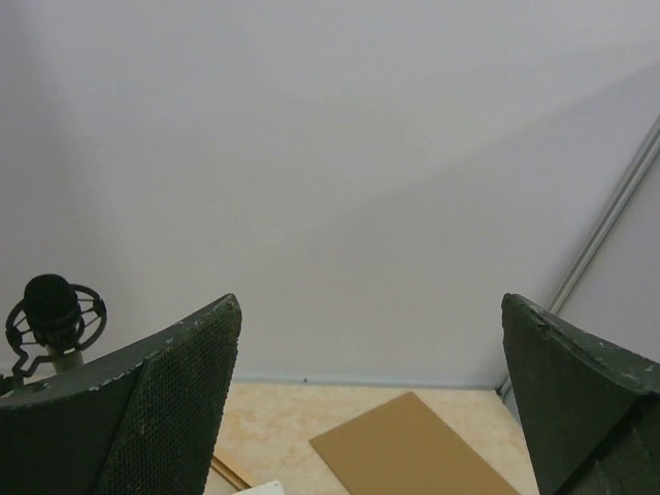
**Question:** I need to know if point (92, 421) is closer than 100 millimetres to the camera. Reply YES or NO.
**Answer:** YES

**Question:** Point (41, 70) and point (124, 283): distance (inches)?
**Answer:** 12.7 inches

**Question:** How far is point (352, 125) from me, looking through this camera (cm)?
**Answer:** 70.7 centimetres

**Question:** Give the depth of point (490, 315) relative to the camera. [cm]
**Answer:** 98.0 centimetres

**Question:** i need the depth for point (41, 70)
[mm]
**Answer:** 579 millimetres

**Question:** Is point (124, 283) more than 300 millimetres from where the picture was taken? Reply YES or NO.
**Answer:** YES

